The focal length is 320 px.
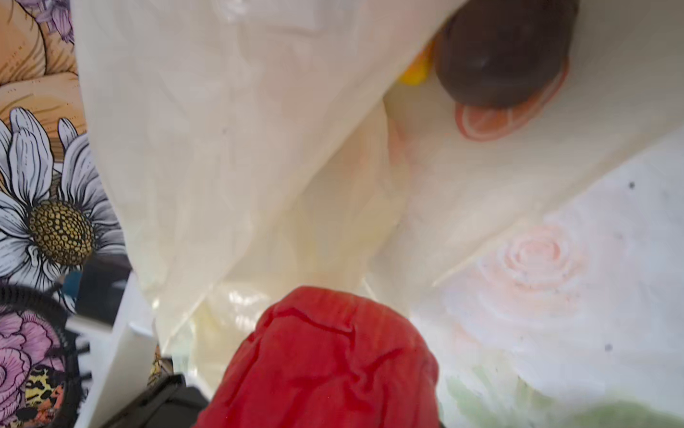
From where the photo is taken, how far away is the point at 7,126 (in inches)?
16.73

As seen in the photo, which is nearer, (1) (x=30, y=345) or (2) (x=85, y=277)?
(2) (x=85, y=277)

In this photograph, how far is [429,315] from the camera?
0.755ft

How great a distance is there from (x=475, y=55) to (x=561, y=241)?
0.330 feet

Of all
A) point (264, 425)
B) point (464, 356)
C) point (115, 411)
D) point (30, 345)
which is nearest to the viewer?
point (264, 425)

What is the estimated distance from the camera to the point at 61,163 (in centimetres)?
47.2

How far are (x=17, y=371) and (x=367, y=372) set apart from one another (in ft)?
2.22

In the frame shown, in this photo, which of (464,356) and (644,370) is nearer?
(644,370)

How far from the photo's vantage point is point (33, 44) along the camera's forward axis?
17.31 inches

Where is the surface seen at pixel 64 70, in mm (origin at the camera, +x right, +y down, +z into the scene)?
(-405, -192, 467)

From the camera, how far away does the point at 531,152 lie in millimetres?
187

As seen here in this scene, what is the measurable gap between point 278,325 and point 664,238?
0.18 meters

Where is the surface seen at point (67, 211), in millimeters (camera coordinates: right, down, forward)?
(-435, -3, 482)

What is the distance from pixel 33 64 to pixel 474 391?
640 mm

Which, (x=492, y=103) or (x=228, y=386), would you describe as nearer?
(x=228, y=386)

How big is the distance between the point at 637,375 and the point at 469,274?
89 millimetres

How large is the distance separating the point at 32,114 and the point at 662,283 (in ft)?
2.20

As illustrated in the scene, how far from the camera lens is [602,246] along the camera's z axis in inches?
6.67

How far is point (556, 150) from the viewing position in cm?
17.9

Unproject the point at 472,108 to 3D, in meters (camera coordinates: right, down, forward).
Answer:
(0.075, -0.055, 0.203)

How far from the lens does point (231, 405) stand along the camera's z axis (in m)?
0.07

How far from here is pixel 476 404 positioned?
21.3cm

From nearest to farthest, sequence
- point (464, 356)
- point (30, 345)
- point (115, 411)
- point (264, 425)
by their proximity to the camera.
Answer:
point (264, 425)
point (115, 411)
point (464, 356)
point (30, 345)
